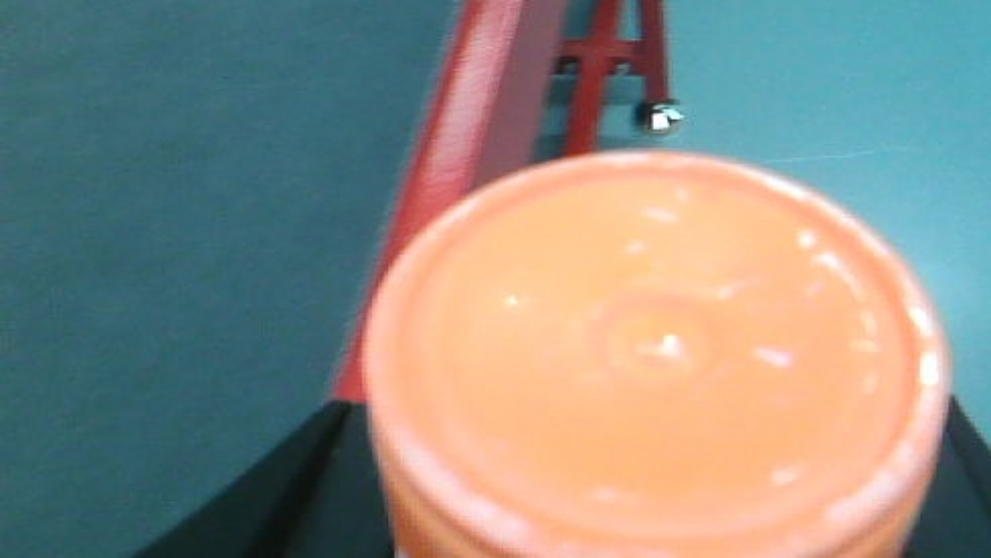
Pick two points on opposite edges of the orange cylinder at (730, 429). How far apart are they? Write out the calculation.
True span ≈ 4.8 cm
Edge pixels: (371, 429), (941, 429)
Span in the image = 941 − 371 = 570 px
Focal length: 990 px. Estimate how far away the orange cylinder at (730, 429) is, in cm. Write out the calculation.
Depth = focal length × true span ÷ span in the image = 990 × 4.8 ÷ 570 = 8.3 cm
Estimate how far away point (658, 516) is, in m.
0.078
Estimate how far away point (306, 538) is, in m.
0.095
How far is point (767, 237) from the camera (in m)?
0.099
